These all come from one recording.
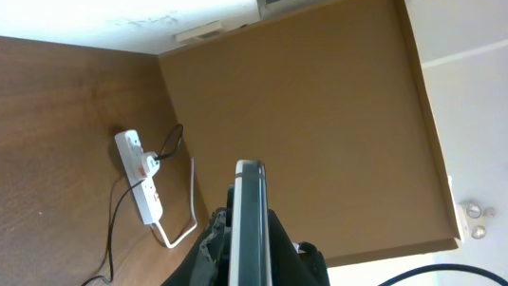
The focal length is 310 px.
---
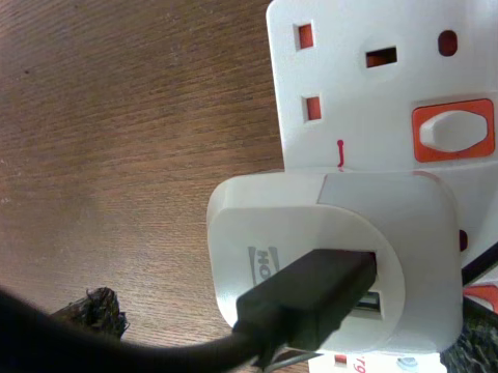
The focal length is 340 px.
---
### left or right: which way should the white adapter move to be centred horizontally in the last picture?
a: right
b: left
b: left

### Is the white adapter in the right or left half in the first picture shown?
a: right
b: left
b: left

